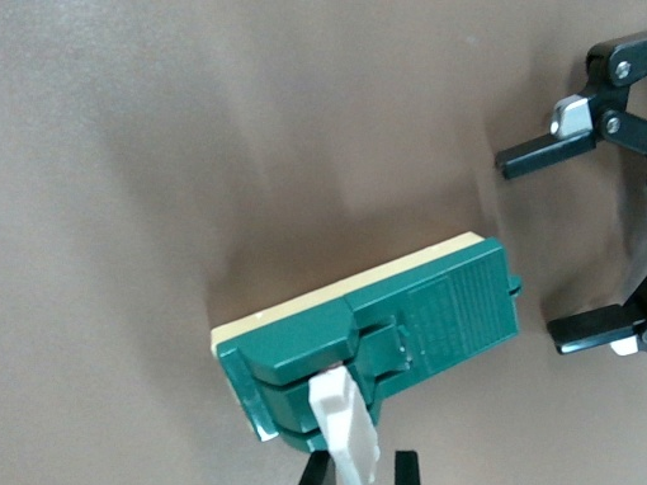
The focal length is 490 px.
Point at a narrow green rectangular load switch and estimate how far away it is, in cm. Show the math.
Pixel: (424, 311)
Edge pixels: (239, 399), (517, 294)
Span in the image = √((517 − 239)² + (399 − 294)²) = 297 px
True span ≈ 11.8 cm
Distance = focal length × true span ÷ span in the image = 490 × 11.8 ÷ 297 = 19.5 cm
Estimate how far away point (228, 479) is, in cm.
22.0
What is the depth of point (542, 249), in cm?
23.4
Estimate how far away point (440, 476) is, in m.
0.261
